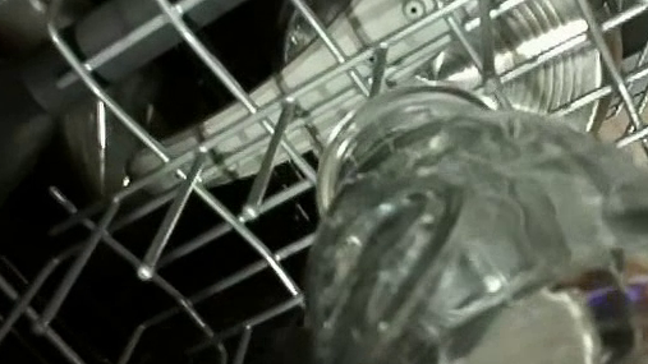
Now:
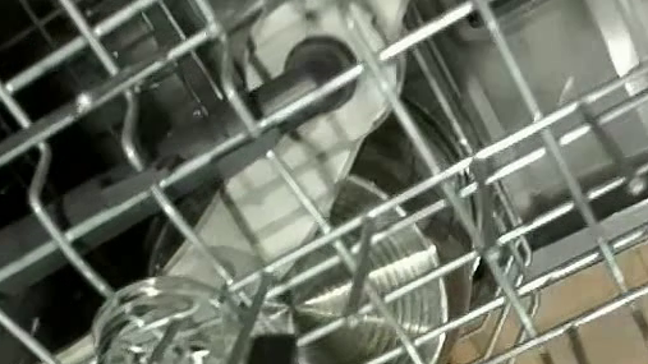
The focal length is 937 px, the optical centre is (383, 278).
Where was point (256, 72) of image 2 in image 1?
out of view
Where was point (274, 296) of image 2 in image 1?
[471, 31]
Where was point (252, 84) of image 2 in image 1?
out of view
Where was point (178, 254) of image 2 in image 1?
out of view
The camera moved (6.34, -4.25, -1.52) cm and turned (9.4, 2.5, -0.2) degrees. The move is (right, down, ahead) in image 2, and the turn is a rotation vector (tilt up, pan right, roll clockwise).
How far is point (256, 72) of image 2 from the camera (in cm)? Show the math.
Same point in image 1: out of view, so can't triangulate
Estimated depth: about 35.7 cm
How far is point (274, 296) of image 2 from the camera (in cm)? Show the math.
Same point in image 1: (471, 31)
Lens distortion: small
With the camera's turn undone = (471, 31) rotated by (-9.4, -2.5, 0.2) degrees = (428, 191)
Parallax in x = 428 - 274 = 154 px
Pixels from centre = 428 - 383 = 45 px
Depth = (focal length * move right - pixels from centre * move ahead) / parallax = (937 * 6.34 - 45 * (-1.52)) / 154 = (5940.58 - (-68.4)) / 154 = 6008.98 / 154 = 39.0 cm
